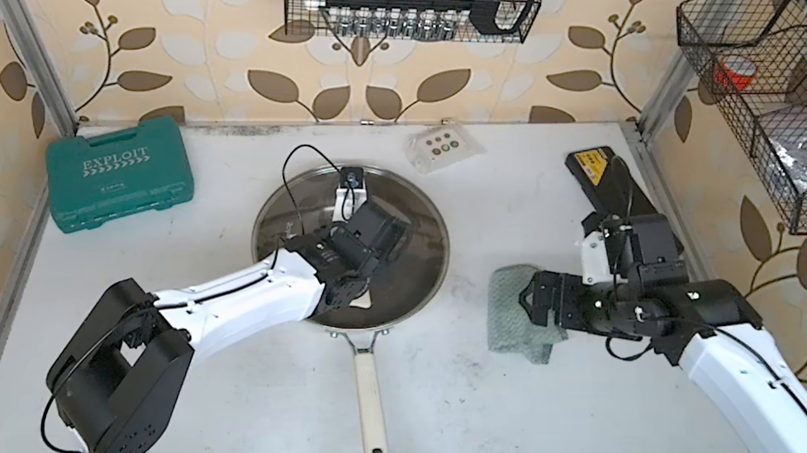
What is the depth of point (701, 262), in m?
1.08
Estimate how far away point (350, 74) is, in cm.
116.6
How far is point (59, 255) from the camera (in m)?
1.05
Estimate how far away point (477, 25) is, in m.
0.90
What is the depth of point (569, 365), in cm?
90.4
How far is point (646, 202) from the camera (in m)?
1.09
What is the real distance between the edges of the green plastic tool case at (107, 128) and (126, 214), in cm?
20.3
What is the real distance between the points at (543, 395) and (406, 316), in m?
0.24
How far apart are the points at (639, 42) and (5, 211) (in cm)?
115.1
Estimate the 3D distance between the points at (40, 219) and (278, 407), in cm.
59.8
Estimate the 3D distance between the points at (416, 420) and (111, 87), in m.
0.83
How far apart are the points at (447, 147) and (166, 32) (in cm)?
55.9
